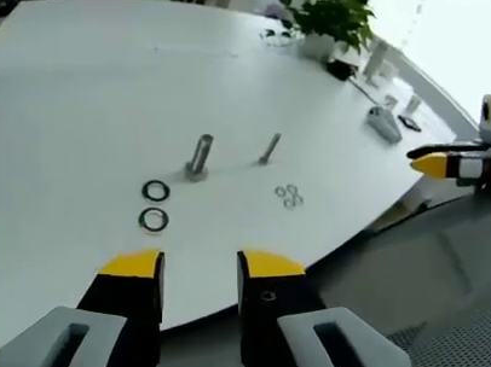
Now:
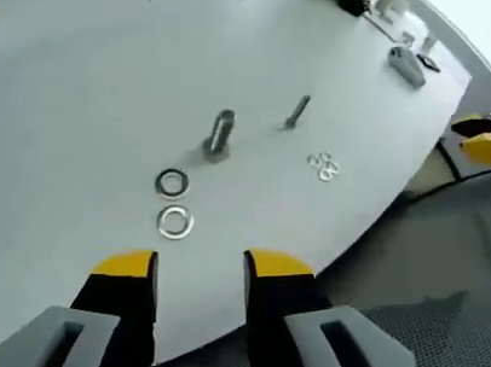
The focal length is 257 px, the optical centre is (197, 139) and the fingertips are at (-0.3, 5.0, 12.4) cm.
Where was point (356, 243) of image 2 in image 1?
[311, 268]
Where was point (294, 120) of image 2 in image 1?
[266, 157]
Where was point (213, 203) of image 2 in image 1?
[190, 211]
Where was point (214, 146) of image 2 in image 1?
[195, 167]
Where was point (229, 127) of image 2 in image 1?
[208, 148]
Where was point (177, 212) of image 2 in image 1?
[157, 213]
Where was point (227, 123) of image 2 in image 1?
[207, 145]
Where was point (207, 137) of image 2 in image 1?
[190, 160]
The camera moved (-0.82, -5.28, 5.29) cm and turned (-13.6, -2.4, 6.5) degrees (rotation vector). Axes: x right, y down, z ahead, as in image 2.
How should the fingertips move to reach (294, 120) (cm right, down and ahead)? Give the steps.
Match in image 1: (266, 157)
Lens distortion: small
Without the rotation = (266, 157) rotated by (13.6, 2.4, -6.5) degrees = (277, 87)
Disparity in y = 87 - 120 = -33 px
Pixels from centre = 87 - 139 = -52 px
Depth = (focal length × move down - pixels from centre × move ahead) / disparity = (257 × (-5.28) - (-52) × 5.29) / (-33) = (-1356.96 - (-275.08)) / (-33) = -1081.88 / (-33) = 32.8 cm
Right of the camera ≈ 13.1 cm
Down from the camera ≈ -2.6 cm
From the fingertips = (right, down, depth) - fingertips = (13.1, -2.6, 32.8) - (-0.3, 5.0, 12.4) = (13.4, -7.6, 20.4) cm
Between the fingers? no
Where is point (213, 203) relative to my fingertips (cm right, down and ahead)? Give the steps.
Match in image 1: (190, 211)
Lens distortion: small
Without the rotation = (190, 211) rotated by (13.6, 2.4, -6.5) degrees = (205, 148)
Disparity in y = 148 - 203 = -55 px
Pixels from centre = 148 - 139 = 9 px
Depth = (focal length × move down - pixels from centre × move ahead) / disparity = (257 × (-5.28) - 9 × 5.29) / (-55) = (-1356.96 - 47.61) / (-55) = -1404.57 / (-55) = 25.5 cm
Right of the camera ≈ 1.7 cm
Down from the camera ≈ 6.5 cm
From the fingertips = (right, down, depth) - fingertips = (1.7, 6.5, 25.5) - (-0.3, 5.0, 12.4) = (2.0, 1.5, 13.1) cm
Between the fingers? no
